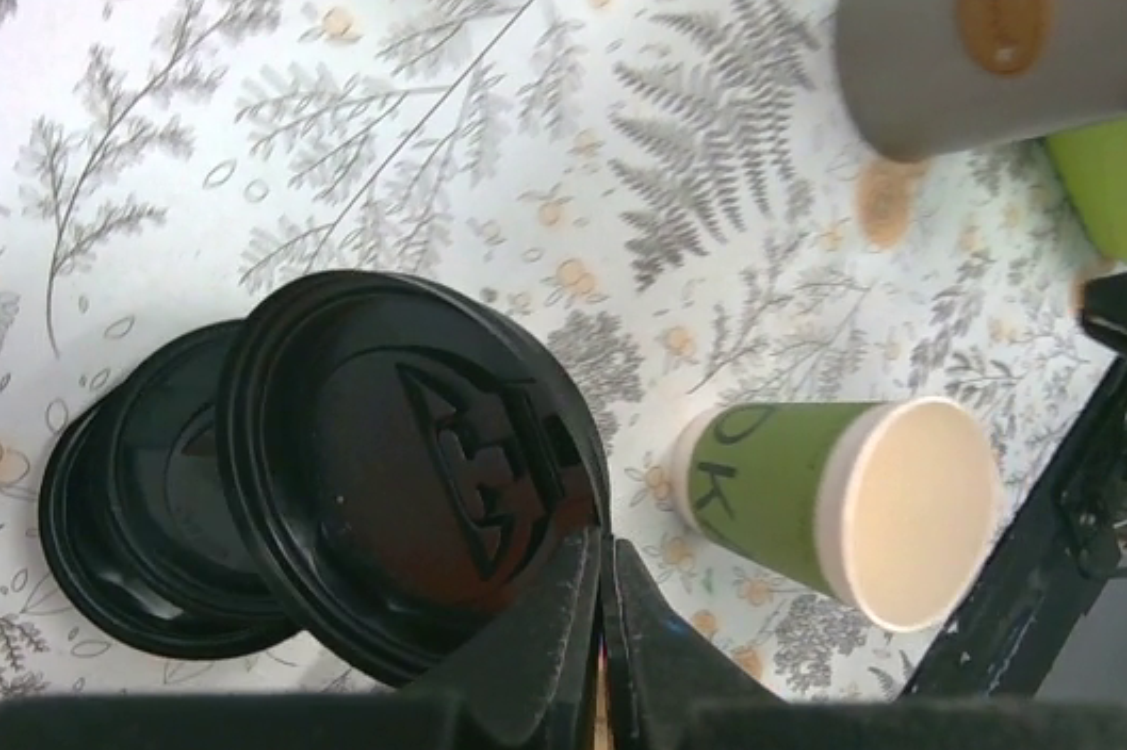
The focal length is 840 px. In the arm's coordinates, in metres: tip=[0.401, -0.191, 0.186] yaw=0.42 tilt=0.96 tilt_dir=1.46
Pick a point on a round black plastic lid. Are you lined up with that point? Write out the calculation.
Round black plastic lid: at (171, 529)
Going straight down, the gripper lands at: (321, 467)
Offset right in the picture ≈ -0.050 m
Offset up in the picture ≈ -0.012 m
Picture right, in the arm's axes = (cos(yaw), sin(yaw)) = (cos(0.42), sin(0.42)) = (0.913, 0.408)
Picture up, in the arm's axes = (-sin(yaw), cos(yaw)) = (-0.408, 0.913)
Move = offset right · picture right + offset up · picture up = -0.050 · (0.913, 0.408) + (-0.012) · (-0.408, 0.913) = (-0.041, -0.031) m
Goal = tip + move = (0.401, -0.191) + (-0.041, -0.031) = (0.360, -0.222) m
Length of the move = √((-0.041)² + (-0.031)²) = 0.051 m
Lined up (within 0.02 m)? 0.051 ≥ 0.02, so no
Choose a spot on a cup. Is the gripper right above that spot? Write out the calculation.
Cup: at (863, 499)
Going straight down, the gripper lands at: (321, 467)
Offset right in the picture ≈ 0.146 m
Offset up in the picture ≈ -0.009 m
Picture right, in the arm's axes = (cos(yaw), sin(yaw)) = (cos(0.42), sin(0.42)) = (0.913, 0.408)
Picture up, in the arm's axes = (-sin(yaw), cos(yaw)) = (-0.408, 0.913)
Move = offset right · picture right + offset up · picture up = 0.146 · (0.913, 0.408) + (-0.009) · (-0.408, 0.913) = (0.137, 0.051) m
Goal = tip + move = (0.401, -0.191) + (0.137, 0.051) = (0.538, -0.140) m
Length of the move = √(0.137² + 0.051²) = 0.146 m
Lined up (within 0.02 m)? 0.146 ≥ 0.02, so no
